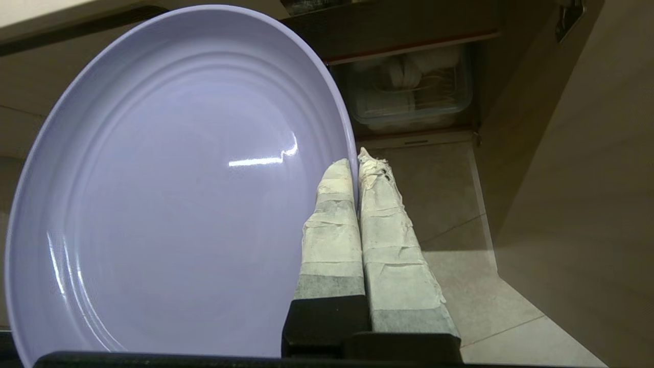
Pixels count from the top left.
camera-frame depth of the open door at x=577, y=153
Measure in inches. around 14.3 in
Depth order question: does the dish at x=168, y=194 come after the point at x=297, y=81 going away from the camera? yes
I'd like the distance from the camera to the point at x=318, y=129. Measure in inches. around 6.1 in
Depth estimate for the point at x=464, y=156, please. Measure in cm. around 104.9 cm
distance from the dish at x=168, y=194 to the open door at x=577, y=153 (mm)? around 410 mm
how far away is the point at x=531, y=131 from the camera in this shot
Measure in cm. around 49.1 cm
